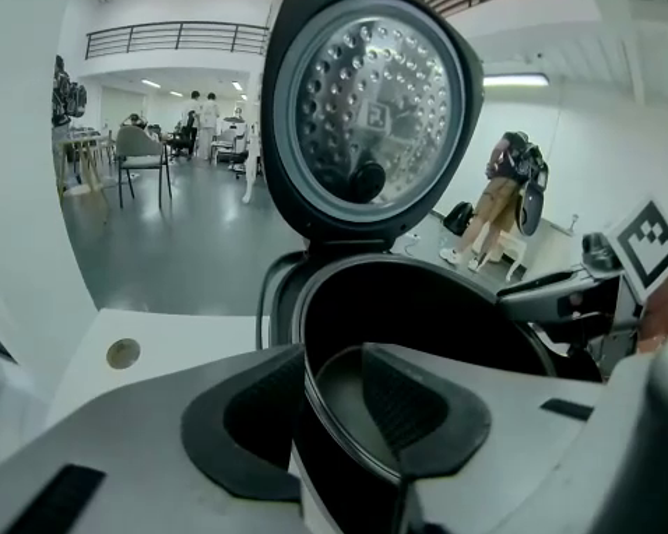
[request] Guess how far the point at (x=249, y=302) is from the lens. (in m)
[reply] 1.230 m
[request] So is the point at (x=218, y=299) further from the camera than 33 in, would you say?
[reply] yes
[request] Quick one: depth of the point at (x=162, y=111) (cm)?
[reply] 311.0 cm
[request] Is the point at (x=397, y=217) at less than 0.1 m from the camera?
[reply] no
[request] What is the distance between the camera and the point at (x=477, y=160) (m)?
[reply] 2.599 m
